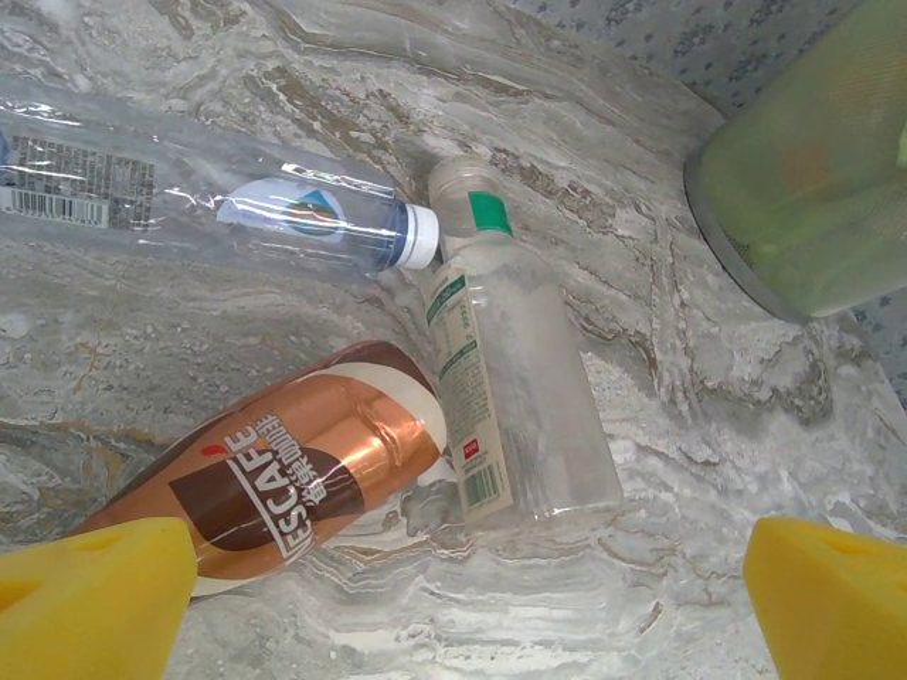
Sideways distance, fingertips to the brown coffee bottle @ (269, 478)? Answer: Left by 6.1 cm
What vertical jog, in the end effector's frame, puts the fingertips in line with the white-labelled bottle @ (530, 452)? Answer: Down by 7.0 cm
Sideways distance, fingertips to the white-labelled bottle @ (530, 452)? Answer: Right by 2.7 cm
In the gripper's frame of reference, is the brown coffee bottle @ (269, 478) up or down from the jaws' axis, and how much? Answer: Down by 4.1 cm
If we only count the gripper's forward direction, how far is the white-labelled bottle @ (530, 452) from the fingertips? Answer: Approximately 12.1 cm
